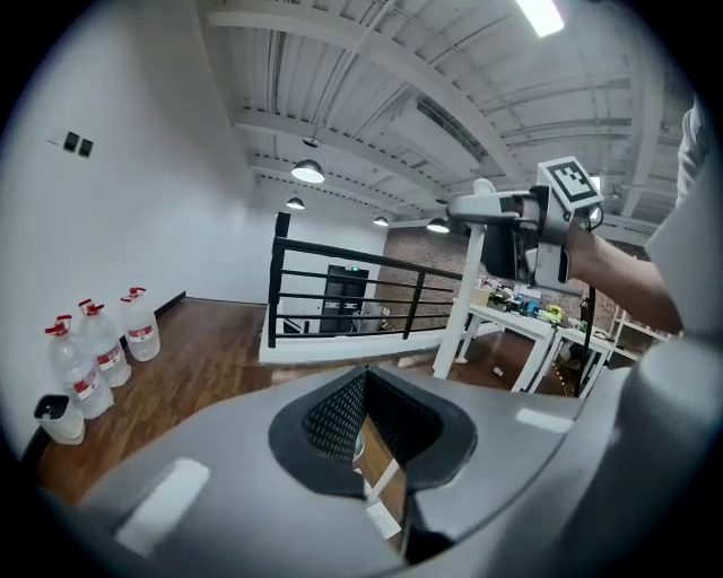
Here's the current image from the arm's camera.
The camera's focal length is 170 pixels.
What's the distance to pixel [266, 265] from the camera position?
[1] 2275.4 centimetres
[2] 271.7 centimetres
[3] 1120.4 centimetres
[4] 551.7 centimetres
4

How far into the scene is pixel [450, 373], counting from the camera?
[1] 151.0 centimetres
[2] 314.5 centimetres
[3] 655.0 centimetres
1

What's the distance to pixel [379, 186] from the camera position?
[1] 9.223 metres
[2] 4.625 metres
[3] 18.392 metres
2

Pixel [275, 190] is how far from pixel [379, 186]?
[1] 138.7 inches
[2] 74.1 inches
1

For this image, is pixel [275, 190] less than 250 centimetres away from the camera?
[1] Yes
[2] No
2

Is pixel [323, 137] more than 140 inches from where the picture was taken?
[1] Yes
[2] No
2

